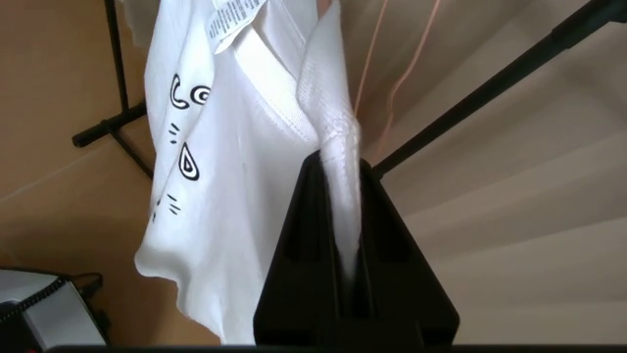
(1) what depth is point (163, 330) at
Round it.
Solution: 103 centimeters.
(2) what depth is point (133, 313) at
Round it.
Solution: 101 centimeters.
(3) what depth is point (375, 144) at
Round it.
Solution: 96 centimeters.
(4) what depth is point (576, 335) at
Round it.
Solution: 63 centimeters.
